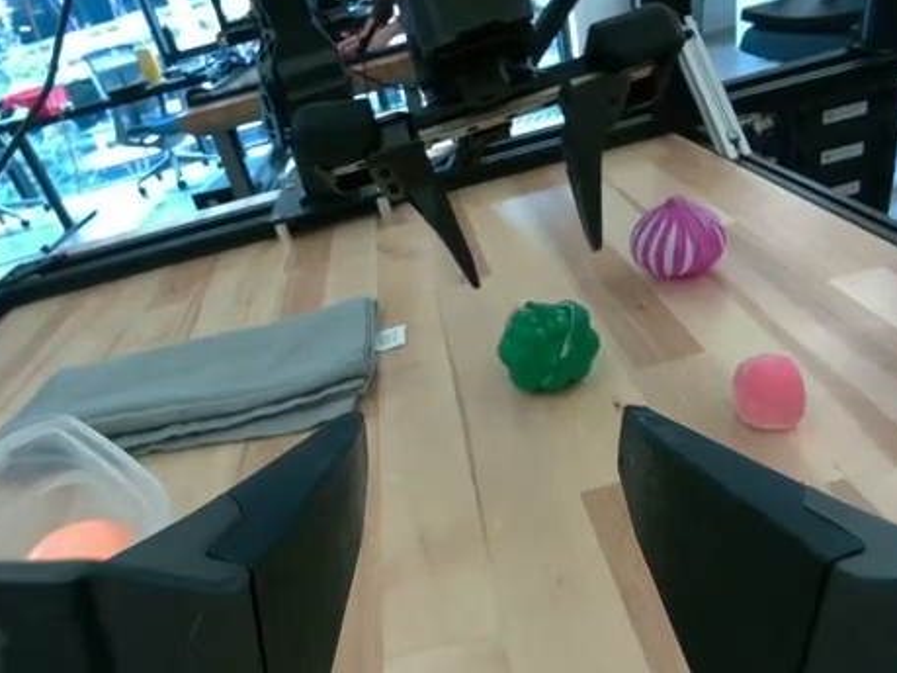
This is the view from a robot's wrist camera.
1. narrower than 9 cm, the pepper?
Yes
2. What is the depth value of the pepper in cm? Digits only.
31.9
